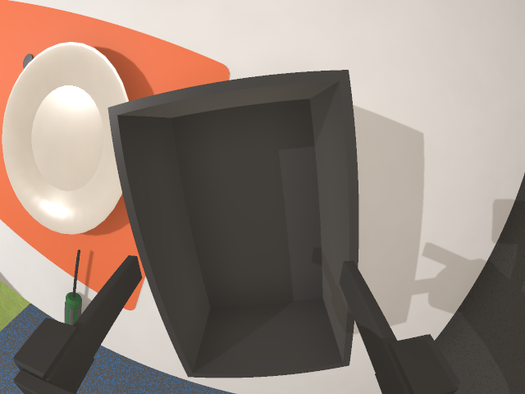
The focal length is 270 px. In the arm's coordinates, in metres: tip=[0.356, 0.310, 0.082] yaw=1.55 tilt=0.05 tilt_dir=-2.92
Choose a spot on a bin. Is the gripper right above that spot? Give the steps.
Bin: pixel (246, 218)
Going straight down, the gripper lands at: (249, 207)
Gap right in the image ≈ -0.003 m
Gap up in the image ≈ -0.010 m
Image right, in the arm's axes = (cos(yaw), sin(yaw)) = (cos(1.55), sin(1.55)) = (0.021, 1.000)
Image up, in the arm's axes = (-sin(yaw), cos(yaw)) = (-1.000, 0.021)
Move = gap right × image right + gap up × image up = -0.003 × (0.021, 1.000) + (-0.010) × (-1.000, 0.021) = (0.010, -0.003) m
New position = tip + move = (0.356, 0.310) + (0.010, -0.003) = (0.366, 0.307) m
Distance to move = √(0.010² + (-0.003)²) = 0.010 m
Lined up (within 0.02 m)? 0.010 < 0.02, so yes
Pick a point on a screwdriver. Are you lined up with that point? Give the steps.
Screwdriver: pixel (73, 300)
Going straight down, the gripper lands at: (249, 207)
Gap right in the image ≈ -0.206 m
Gap up in the image ≈ -0.115 m
Image right, in the arm's axes = (cos(yaw), sin(yaw)) = (cos(1.55), sin(1.55)) = (0.021, 1.000)
Image up, in the arm's axes = (-sin(yaw), cos(yaw)) = (-1.000, 0.021)
Move = gap right × image right + gap up × image up = -0.206 × (0.021, 1.000) + (-0.115) × (-1.000, 0.021) = (0.111, -0.208) m
New position = tip + move = (0.356, 0.310) + (0.111, -0.208) = (0.467, 0.102) m
Distance to move = √(0.111² + (-0.208)²) = 0.236 m
Lined up (within 0.02 m)? 0.236 ≥ 0.02, so no
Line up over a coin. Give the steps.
Coin: pixel (27, 59)
Going straight down, the gripper lands at: (249, 207)
Gap right in the image ≈ -0.247 m
Gap up in the image ≈ 0.158 m
Image right, in the arm's axes = (cos(yaw), sin(yaw)) = (cos(1.55), sin(1.55)) = (0.021, 1.000)
Image up, in the arm's axes = (-sin(yaw), cos(yaw)) = (-1.000, 0.021)
Move = gap right × image right + gap up × image up = -0.247 × (0.021, 1.000) + 0.158 × (-1.000, 0.021) = (-0.163, -0.244) m
New position = tip + move = (0.356, 0.310) + (-0.163, -0.244) = (0.193, 0.066) m
Distance to move = √((-0.163)² + (-0.244)²) = 0.293 m
Lined up already (within 0.02 m)? 0.293 ≥ 0.02, so no
